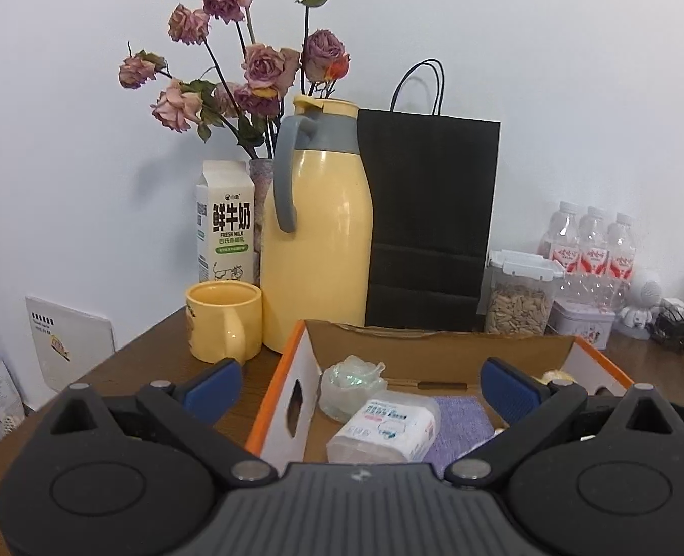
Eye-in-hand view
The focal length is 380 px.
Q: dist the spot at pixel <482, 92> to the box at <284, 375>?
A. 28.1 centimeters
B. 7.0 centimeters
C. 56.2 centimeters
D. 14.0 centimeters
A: C.
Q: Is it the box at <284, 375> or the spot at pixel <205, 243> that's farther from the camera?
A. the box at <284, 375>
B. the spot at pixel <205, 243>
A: B.
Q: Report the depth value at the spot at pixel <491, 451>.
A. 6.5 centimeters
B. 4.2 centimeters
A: A.
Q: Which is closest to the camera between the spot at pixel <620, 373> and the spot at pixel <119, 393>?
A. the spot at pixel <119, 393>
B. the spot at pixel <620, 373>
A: B.
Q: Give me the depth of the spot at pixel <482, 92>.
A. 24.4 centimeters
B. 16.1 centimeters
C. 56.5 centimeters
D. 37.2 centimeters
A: C.
